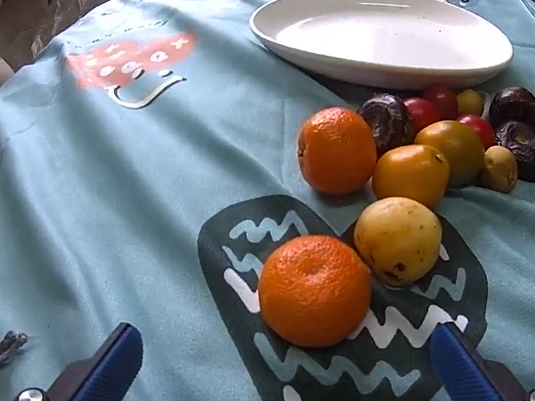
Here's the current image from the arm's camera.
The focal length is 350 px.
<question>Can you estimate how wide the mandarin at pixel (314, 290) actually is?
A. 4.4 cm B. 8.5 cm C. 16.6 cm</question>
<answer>A</answer>
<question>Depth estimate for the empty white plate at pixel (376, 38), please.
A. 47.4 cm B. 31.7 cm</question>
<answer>B</answer>
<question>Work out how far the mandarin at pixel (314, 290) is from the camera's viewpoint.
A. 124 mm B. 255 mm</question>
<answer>A</answer>
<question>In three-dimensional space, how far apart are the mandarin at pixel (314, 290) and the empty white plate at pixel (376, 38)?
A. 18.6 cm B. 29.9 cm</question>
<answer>B</answer>
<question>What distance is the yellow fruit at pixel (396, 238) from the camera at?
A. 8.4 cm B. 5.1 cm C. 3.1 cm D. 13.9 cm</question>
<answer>D</answer>
